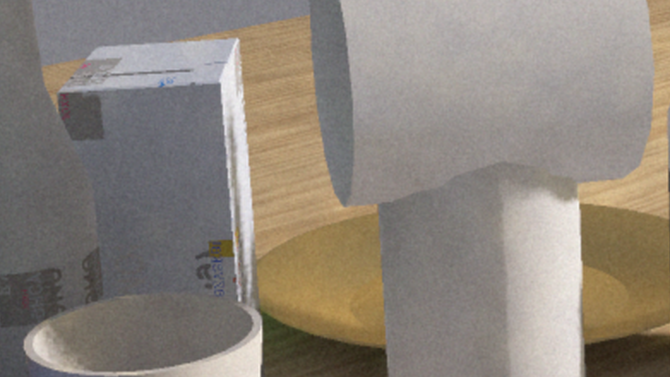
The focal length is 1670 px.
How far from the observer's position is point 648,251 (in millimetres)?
916

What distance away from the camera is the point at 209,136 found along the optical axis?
0.666 meters

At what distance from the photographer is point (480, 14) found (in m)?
0.546

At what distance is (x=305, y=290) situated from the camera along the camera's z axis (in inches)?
35.03

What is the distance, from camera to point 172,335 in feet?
1.956
